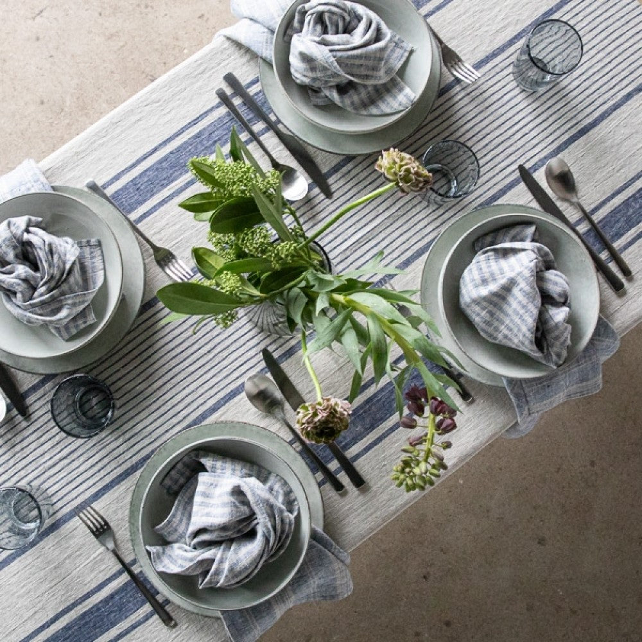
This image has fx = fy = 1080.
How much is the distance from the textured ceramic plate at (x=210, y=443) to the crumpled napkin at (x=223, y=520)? ~0.11 m
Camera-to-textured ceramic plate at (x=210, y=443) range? ~1.40 m
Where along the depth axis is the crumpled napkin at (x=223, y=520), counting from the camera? ~1.35 m
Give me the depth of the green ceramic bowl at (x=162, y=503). ~1.42 m
